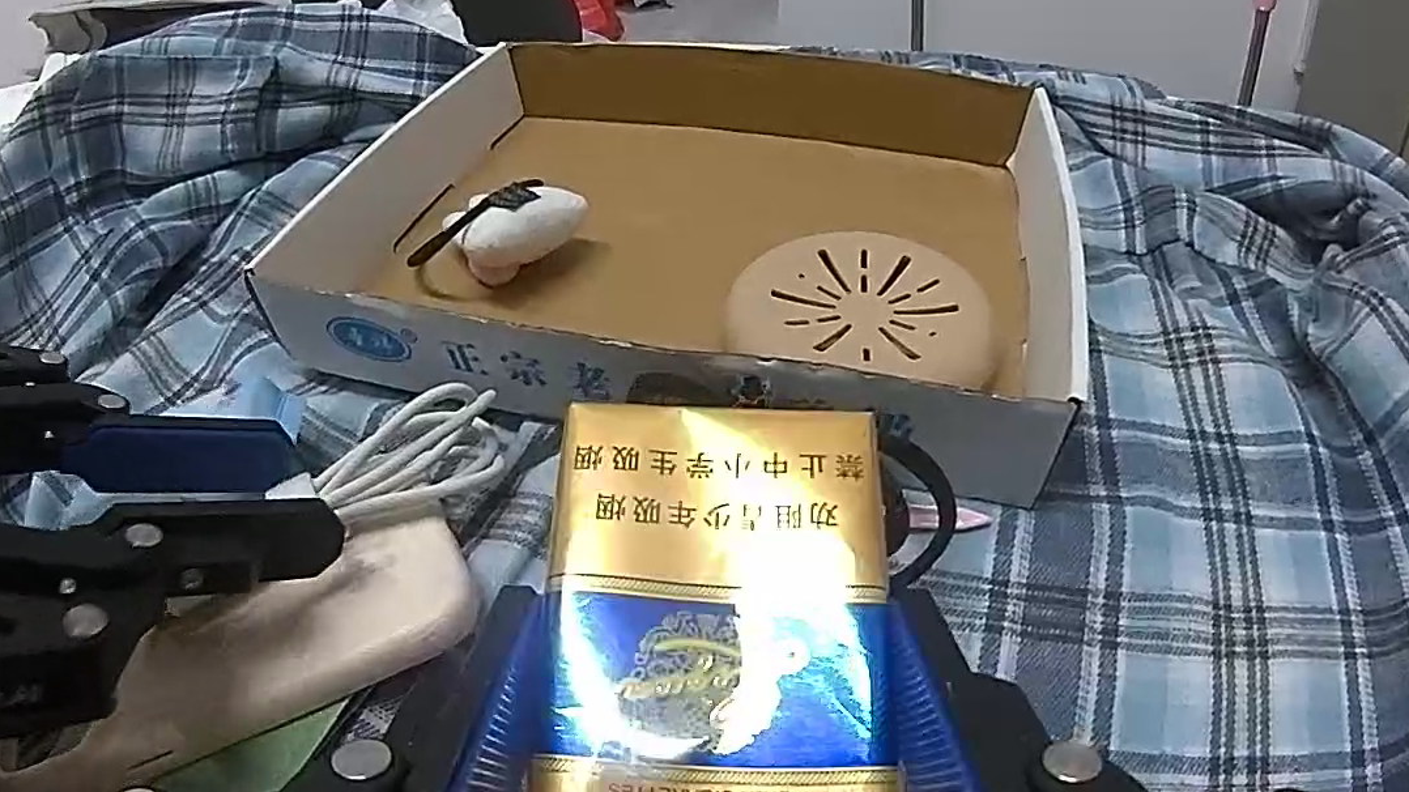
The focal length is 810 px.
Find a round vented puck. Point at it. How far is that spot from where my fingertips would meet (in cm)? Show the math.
Where the fingertips would meet: pixel (711, 621), depth ~ 12.9 cm
Round vented puck: pixel (867, 313), depth ~ 22.9 cm
Forward = object depth - fingertip depth = 22.9 - 12.9 = 10.0 cm
Right of the fingertips ~ 4.6 cm
Down from the fingertips ~ -6.2 cm
Straight-line distance = sqrt(forward**2 + right**2 + down**2) = sqrt(10.0**2 + 4.6**2 + (-6.2)**2) = 12.6 cm
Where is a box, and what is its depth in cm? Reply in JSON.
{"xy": [658, 365], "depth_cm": 18.9}
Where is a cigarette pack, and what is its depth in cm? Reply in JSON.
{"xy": [716, 665], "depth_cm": 10.8}
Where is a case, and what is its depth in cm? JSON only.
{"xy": [252, 770], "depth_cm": 14.3}
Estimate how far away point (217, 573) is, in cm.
13.3
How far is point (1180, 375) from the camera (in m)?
0.224
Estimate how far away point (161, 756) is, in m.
0.137
